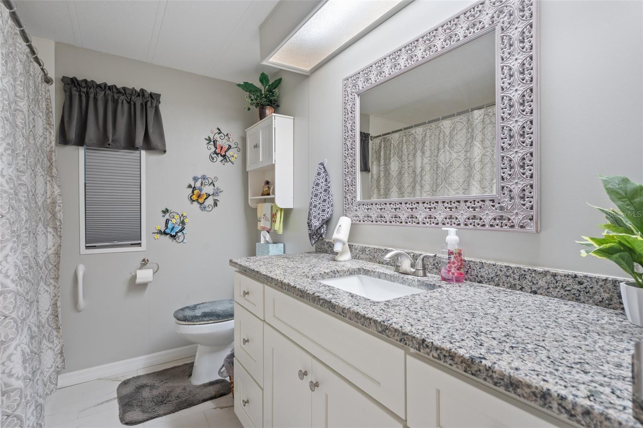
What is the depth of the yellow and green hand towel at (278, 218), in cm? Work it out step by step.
Opposite edges: (277, 206), (277, 233)
True span ≈ 20.3 cm
Apparent span = 233 − 206 = 27 px
Focal length ≈ 320 px
Distance from the camera = focal length × true span ÷ apparent span = 320 × 20.3 ÷ 27 = 240.6 cm
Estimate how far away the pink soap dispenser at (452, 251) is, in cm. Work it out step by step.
Opposite edges: (452, 227), (452, 282)
True span ≈ 19.1 cm
Apparent span = 282 − 227 = 55 px
Distance from the camera = focal length × true span ÷ apparent span = 320 × 19.1 ÷ 55 = 111.1 cm
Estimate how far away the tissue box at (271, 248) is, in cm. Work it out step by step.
Opposite edges: (255, 249), (284, 249)
True span ≈ 21.5 cm
Apparent span = 284 − 255 = 29 px
Distance from the camera = focal length × true span ÷ apparent span = 320 × 21.5 ÷ 29 = 237.2 cm
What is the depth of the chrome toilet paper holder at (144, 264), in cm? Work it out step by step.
Opposite edges: (129, 273), (159, 269)
True span ≈ 22.8 cm
Apparent span = √((159 − 129)² + (273 − 269)²) = 30 px
Distance from the camera = focal length × true span ÷ apparent span = 320 × 22.8 ÷ 30 = 243.2 cm
